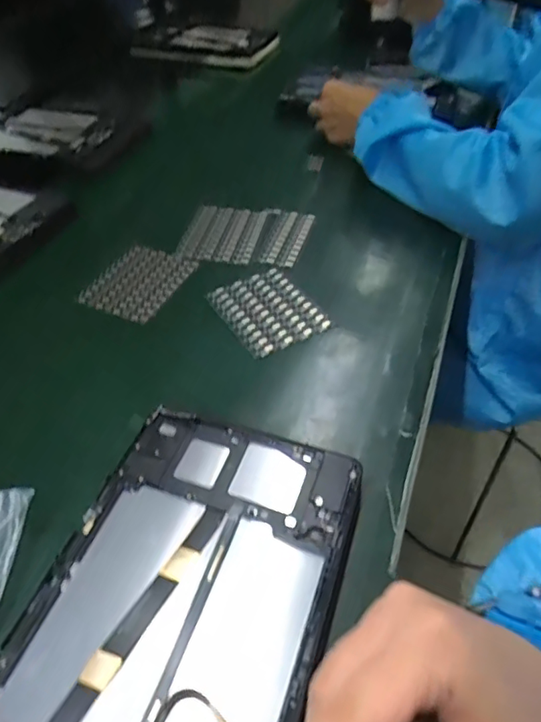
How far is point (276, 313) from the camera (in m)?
0.484
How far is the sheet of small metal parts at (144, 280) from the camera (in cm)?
52.1
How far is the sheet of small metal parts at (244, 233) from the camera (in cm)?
57.0
